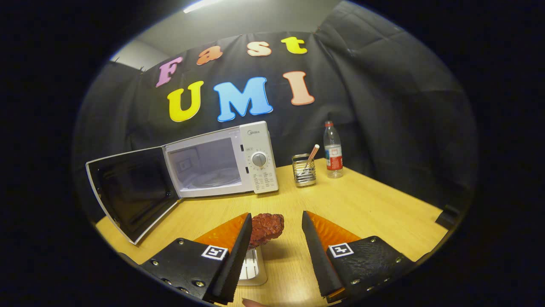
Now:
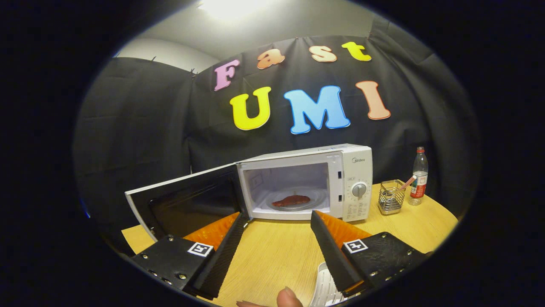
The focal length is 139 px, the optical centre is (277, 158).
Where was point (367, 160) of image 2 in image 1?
[262, 132]
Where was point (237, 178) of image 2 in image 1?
[163, 160]
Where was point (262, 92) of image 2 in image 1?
[196, 86]
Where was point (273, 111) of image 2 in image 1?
[204, 103]
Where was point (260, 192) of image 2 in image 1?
[188, 175]
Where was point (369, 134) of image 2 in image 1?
[292, 118]
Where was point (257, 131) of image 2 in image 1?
[189, 121]
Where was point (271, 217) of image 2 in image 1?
[196, 195]
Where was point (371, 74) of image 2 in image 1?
[301, 65]
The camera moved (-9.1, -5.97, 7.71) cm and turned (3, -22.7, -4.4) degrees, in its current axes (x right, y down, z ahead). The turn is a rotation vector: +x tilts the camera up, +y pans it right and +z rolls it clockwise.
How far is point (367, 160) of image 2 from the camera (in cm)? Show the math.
Same point in image 1: (262, 132)
Lens distortion: too large to triangulate
Depth ≈ 26.5 cm
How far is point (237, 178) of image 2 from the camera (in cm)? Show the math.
Same point in image 1: (163, 160)
Lens distortion: too large to triangulate
Depth ≈ 38.2 cm
